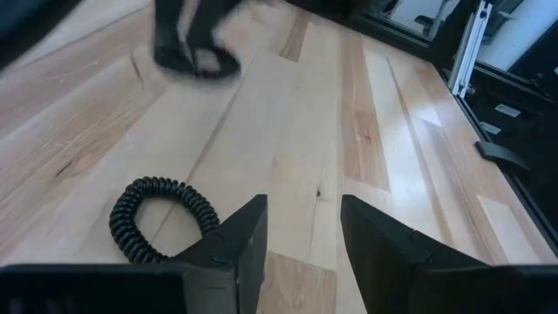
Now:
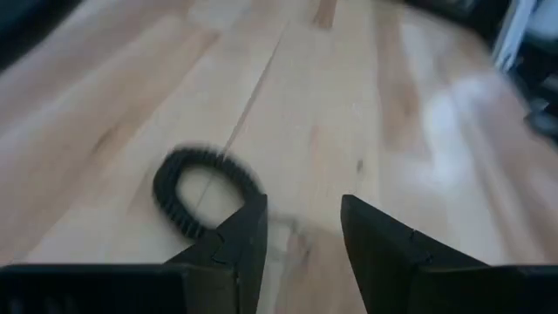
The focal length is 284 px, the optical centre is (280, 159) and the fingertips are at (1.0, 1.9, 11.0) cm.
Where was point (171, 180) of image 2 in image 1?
[130, 209]
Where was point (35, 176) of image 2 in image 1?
out of view
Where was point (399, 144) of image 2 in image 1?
[358, 171]
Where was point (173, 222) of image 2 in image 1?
[127, 256]
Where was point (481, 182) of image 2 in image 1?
[434, 207]
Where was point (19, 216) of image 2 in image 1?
out of view
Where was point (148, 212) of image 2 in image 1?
[104, 244]
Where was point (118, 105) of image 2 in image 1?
[79, 136]
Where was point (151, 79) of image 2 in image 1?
[115, 111]
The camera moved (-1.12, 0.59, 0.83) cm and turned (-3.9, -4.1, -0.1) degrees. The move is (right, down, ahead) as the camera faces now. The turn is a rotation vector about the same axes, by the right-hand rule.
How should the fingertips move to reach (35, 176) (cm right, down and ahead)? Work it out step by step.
Match in image 1: out of view, so can't triangulate
Depth by eye ≈ 11.7 cm
Right of the camera ≈ -10.3 cm
Down from the camera ≈ 0.7 cm
Offset = (right, down, depth) - fingertips = (-10.3, 0.7, 11.7) - (1.0, 1.9, 11.0) = (-11.3, -1.2, 0.7) cm
Between the fingers? no
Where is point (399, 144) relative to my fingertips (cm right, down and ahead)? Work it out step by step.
Match in image 1: (358, 171)
Lens distortion: small
Without the rotation = (358, 171) rotated by (3.9, 4.1, 0.1) degrees = (380, 152)
Disparity in x = 380 - 399 = -19 px
Pixels from centre = 380 - 280 = 100 px
Depth = (focal length × move right - pixels from centre × move ahead) / disparity = (284 × (-1.12) - 100 × 0.83) / (-19) = (-318.08 - 83) / (-19) = -401.08 / (-19) = 21.1 cm
Right of the camera = (x - centre x) × depth / focal length = (399 - 280) × 21.1 / 284 = 8.8 cm
Down from the camera = (y - centre y) × depth / focal length = (144 - 159) × 21.1 / 284 = -1.1 cm
Offset = (right, down, depth) - fingertips = (8.8, -1.1, 21.1) - (1.0, 1.9, 11.0) = (7.8, -3.0, 10.1) cm
Between the fingers? no
